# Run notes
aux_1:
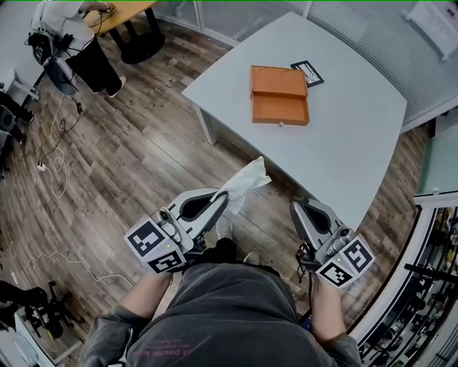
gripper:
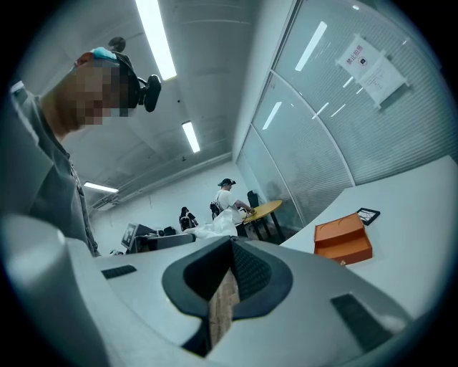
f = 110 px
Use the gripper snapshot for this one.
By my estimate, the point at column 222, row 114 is 10.0ft from the camera.
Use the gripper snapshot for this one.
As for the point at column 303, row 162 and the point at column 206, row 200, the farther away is the point at column 206, row 200.
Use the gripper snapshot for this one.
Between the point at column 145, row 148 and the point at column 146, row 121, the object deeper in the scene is the point at column 145, row 148.
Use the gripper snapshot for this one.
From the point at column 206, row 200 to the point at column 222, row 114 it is 9.8ft.
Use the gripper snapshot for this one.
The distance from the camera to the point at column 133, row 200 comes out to 12.1ft.
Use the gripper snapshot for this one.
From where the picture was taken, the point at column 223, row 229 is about 0.6ft away.
